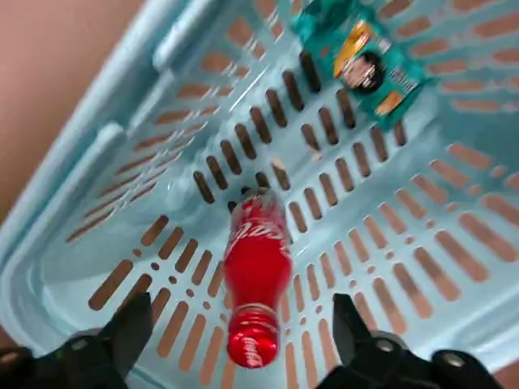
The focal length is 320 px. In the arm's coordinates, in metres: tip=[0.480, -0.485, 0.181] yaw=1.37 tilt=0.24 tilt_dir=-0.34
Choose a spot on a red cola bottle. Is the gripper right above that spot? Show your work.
Red cola bottle: at (255, 296)
Going straight down, the gripper lands at: (253, 237)
Offset right in the image: about 0.004 m
Offset up in the image: about -0.014 m
Image right, in the arm's axes = (cos(yaw), sin(yaw)) = (cos(1.37), sin(1.37)) = (0.199, 0.980)
Image up, in the arm's axes = (-sin(yaw), cos(yaw)) = (-0.980, 0.199)
Move = offset right * image right + offset up * image up = 0.004 * (0.199, 0.980) + (-0.014) * (-0.980, 0.199) = (0.015, 0.001) m
Target = tip + move = (0.480, -0.485) + (0.015, 0.001) = (0.495, -0.484) m
Distance to move = sqrt(0.015^2 + 0.001^2) = 0.015 m
Lined up (within 0.02 m)? 0.015 < 0.02, so yes
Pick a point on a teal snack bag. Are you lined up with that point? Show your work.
Teal snack bag: at (361, 57)
Going straight down, the gripper lands at: (253, 237)
Offset right in the image: about 0.082 m
Offset up in the image: about 0.119 m
Image right, in the arm's axes = (cos(yaw), sin(yaw)) = (cos(1.37), sin(1.37)) = (0.199, 0.980)
Image up, in the arm's axes = (-sin(yaw), cos(yaw)) = (-0.980, 0.199)
Move = offset right * image right + offset up * image up = 0.082 * (0.199, 0.980) + 0.119 * (-0.980, 0.199) = (-0.100, 0.104) m
Target = tip + move = (0.480, -0.485) + (-0.100, 0.104) = (0.380, -0.381) m
Distance to move = sqrt((-0.100)^2 + 0.104^2) = 0.144 m
Lined up (within 0.02 m)? 0.144 >= 0.02, so no
